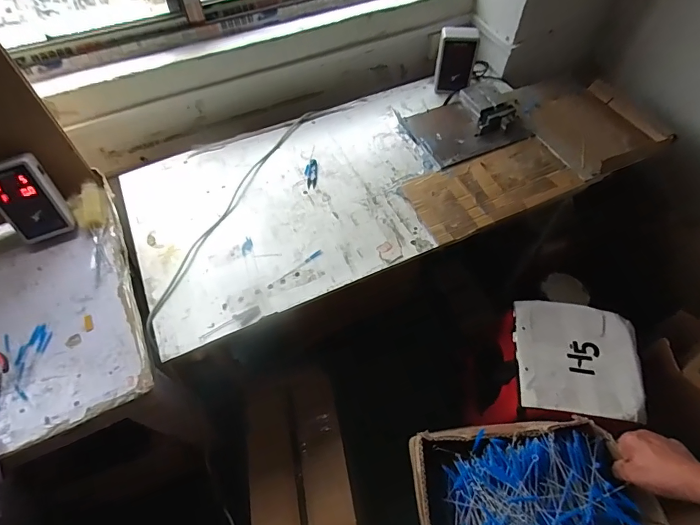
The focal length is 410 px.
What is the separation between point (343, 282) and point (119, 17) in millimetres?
914

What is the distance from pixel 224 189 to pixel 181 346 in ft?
1.497

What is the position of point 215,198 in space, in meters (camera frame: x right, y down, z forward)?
(-0.364, -0.173, 1.104)

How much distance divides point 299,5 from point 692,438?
174.8cm

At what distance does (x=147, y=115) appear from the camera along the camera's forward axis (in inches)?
47.88

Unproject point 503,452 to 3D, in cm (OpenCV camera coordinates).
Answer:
(21.6, 26.7, 57.3)

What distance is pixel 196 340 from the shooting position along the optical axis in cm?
87.2

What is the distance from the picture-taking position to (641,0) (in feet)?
3.968

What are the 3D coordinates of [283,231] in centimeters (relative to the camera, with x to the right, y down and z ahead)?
(-16.8, -7.9, 102.8)

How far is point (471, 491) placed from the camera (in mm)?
570

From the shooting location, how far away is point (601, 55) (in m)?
1.380

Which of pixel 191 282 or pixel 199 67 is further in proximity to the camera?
pixel 199 67

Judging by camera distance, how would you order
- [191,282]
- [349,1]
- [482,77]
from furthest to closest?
[482,77], [349,1], [191,282]

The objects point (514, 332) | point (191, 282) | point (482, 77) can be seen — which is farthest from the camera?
point (482, 77)

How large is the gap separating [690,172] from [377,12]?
3.396 ft

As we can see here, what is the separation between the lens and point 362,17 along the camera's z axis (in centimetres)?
128.5

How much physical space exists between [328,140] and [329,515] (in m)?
1.032

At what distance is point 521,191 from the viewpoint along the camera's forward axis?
1077mm

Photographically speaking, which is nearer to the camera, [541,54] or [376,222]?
[376,222]

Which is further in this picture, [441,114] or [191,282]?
[441,114]

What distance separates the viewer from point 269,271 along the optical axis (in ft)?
3.147

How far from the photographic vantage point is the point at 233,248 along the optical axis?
1.003m

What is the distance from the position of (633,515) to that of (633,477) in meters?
0.050
